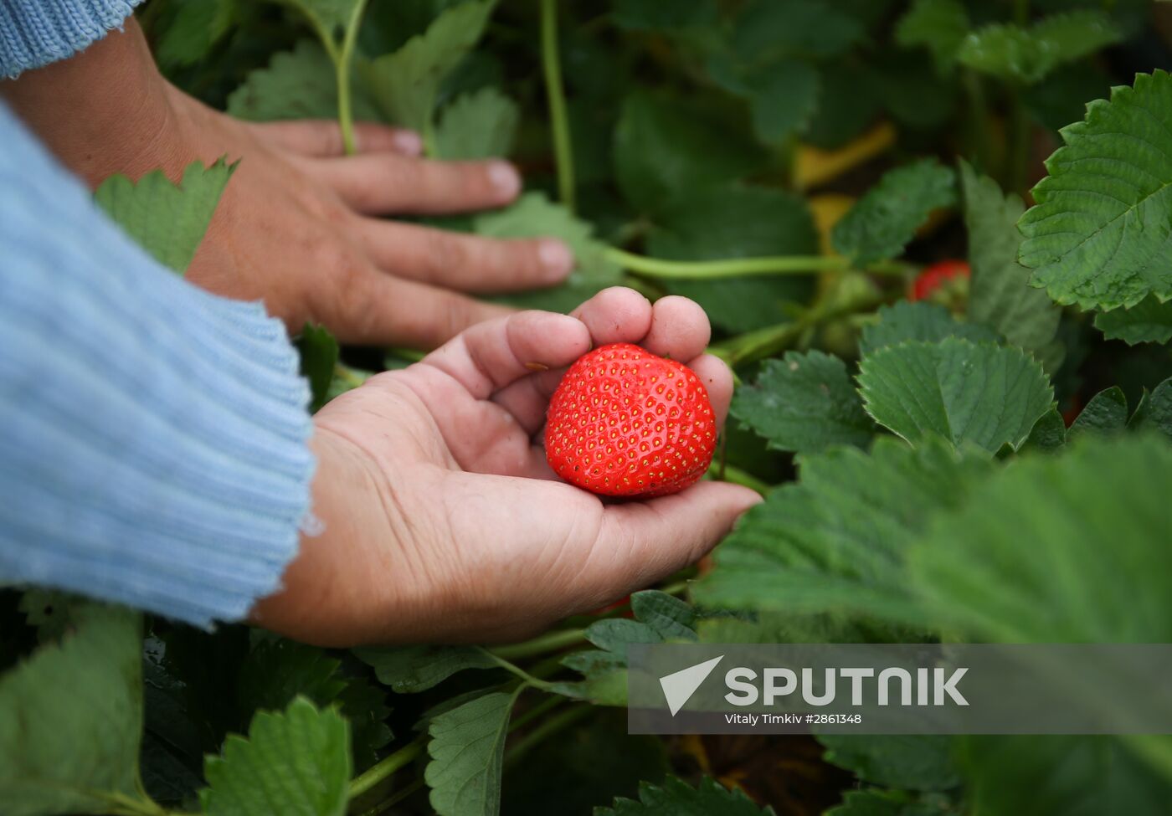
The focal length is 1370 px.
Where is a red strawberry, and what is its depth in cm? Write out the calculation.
Position in the image: (629, 423)
Endpoints: (547, 414), (715, 434)
Size in the image = sqrt((715 - 547)^2 + (434 - 414)^2) = 169 px
Real size ≈ 4.2 cm
Depth = focal length * real size / size in the image = 1370 * 4.2 / 169 = 34.0 cm
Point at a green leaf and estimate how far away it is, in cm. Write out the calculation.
Position in the image: (838, 530)
Endpoints: (697, 603), (976, 455)
Size in the image = sqrt((976 - 697)^2 + (603 - 455)^2) = 316 px
Real size ≈ 6.0 cm
Depth = focal length * real size / size in the image = 1370 * 6.0 / 316 = 26.0 cm
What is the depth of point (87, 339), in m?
0.240
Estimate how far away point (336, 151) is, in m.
0.478
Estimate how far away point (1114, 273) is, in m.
0.332
